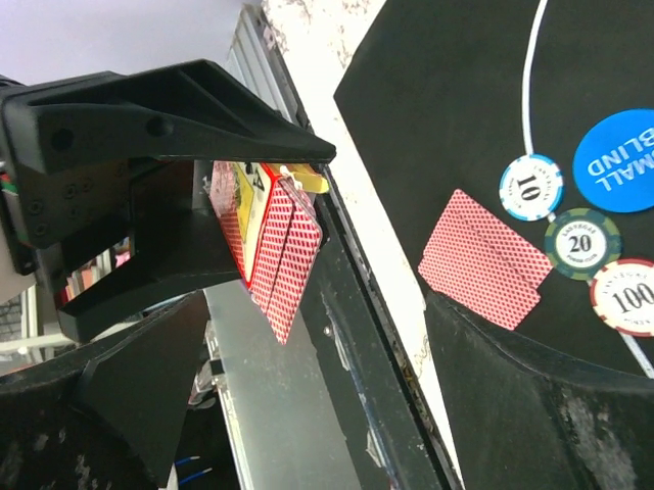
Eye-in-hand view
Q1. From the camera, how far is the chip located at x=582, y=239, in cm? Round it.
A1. It's roughly 22 centimetres from the lens.

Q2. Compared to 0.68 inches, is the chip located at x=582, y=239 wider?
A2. yes

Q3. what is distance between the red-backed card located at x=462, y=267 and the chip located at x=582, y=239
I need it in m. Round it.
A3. Somewhere around 0.09 metres.

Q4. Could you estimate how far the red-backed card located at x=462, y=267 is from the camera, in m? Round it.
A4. Somewhere near 0.29 metres.

